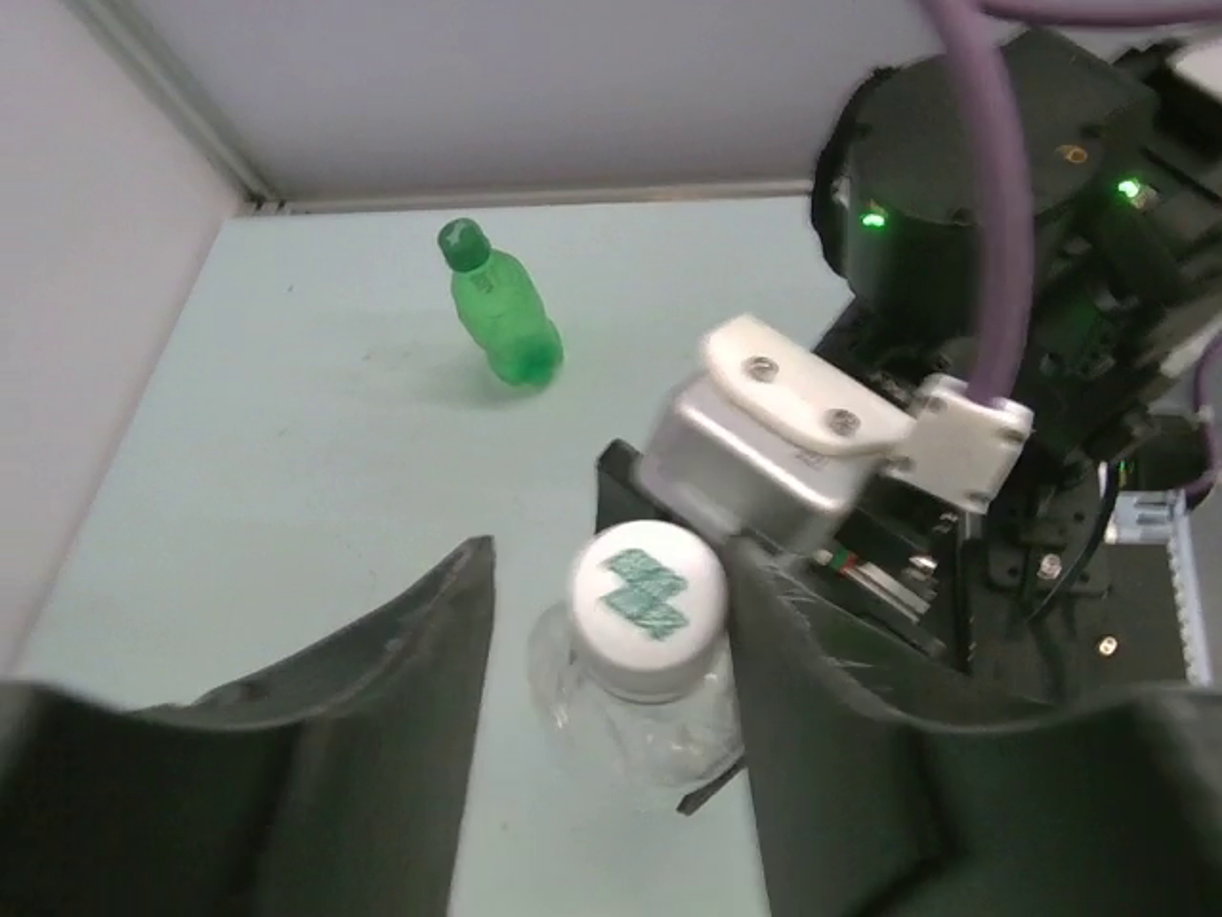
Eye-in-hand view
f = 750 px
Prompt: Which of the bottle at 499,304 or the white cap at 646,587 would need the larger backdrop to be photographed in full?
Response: The bottle

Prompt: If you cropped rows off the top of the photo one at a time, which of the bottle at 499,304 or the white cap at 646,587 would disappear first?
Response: The bottle

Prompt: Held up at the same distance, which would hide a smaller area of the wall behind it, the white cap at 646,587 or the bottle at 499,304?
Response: The white cap

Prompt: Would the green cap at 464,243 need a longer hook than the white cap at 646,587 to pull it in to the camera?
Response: Yes

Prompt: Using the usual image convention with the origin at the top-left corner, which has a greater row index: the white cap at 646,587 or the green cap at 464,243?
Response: The white cap

